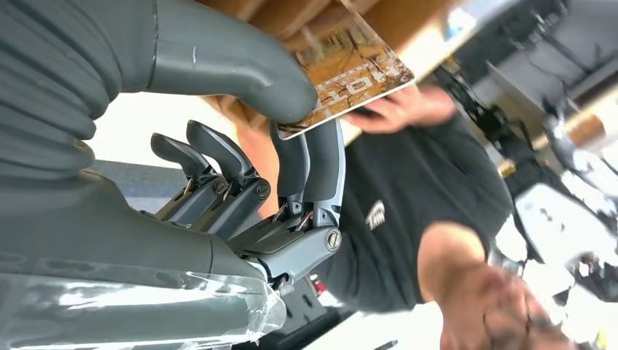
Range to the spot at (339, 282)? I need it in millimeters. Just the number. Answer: 603
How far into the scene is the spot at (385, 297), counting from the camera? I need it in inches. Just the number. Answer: 24.0
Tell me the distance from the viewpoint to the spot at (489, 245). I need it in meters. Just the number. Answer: 0.627
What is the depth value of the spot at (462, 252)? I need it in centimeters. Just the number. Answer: 57.8
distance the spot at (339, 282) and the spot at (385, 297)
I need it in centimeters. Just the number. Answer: 9.7
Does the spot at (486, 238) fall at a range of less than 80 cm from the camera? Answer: yes
